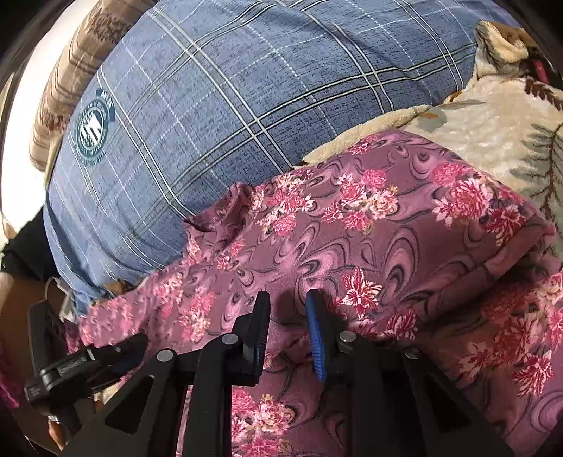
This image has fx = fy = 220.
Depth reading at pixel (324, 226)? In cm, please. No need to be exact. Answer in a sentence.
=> The depth of pixel (324, 226) is 16 centimeters.
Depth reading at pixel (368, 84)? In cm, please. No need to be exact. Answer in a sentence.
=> The depth of pixel (368, 84) is 19 centimeters.
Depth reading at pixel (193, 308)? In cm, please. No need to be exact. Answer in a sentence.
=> The depth of pixel (193, 308) is 20 centimeters.
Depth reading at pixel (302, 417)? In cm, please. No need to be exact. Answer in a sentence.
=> The depth of pixel (302, 417) is 8 centimeters.
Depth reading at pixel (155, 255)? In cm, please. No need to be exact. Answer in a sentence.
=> The depth of pixel (155, 255) is 34 centimeters.
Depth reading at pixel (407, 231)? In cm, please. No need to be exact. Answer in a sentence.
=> The depth of pixel (407, 231) is 10 centimeters.
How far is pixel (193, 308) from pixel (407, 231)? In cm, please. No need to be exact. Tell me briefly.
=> Straight-line distance, pixel (193, 308) to pixel (407, 231): 20 centimeters.
